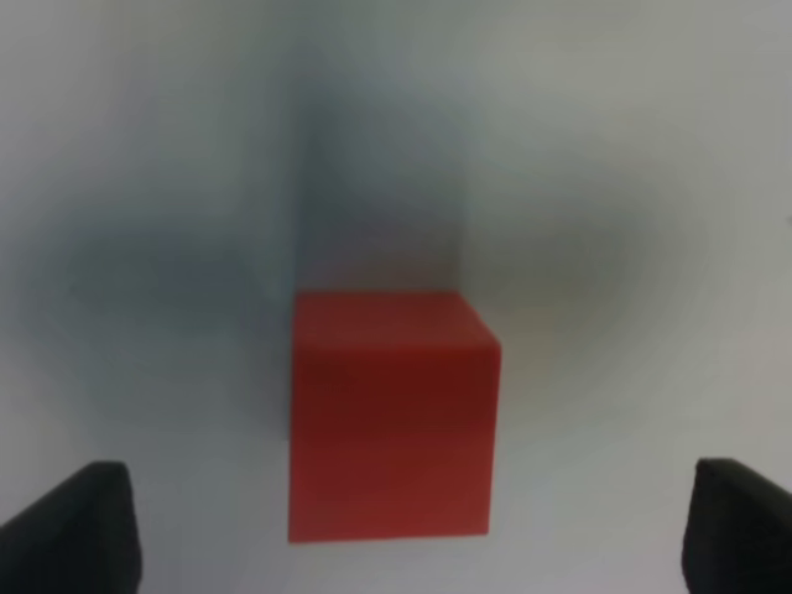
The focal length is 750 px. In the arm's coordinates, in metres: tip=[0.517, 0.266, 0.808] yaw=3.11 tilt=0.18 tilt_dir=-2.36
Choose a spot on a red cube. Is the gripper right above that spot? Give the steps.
Red cube: at (390, 415)
Going straight down, the gripper lands at: (408, 434)
Offset right in the image ≈ -0.003 m
Offset up in the image ≈ 0.004 m
Image right, in the arm's axes = (cos(yaw), sin(yaw)) = (cos(3.11), sin(3.11)) = (-1.000, 0.032)
Image up, in the arm's axes = (-sin(yaw), cos(yaw)) = (-0.032, -1.000)
Move = offset right · image right + offset up · image up = -0.003 · (-1.000, 0.032) + 0.004 · (-0.032, -1.000) = (0.003, -0.004) m
Target = tip + move = (0.517, 0.266) + (0.003, -0.004) = (0.520, 0.262) m
Distance to move = √(0.003² + (-0.004)²) = 0.005 m
Lined up (within 0.02 m)? 0.005 < 0.02, so yes
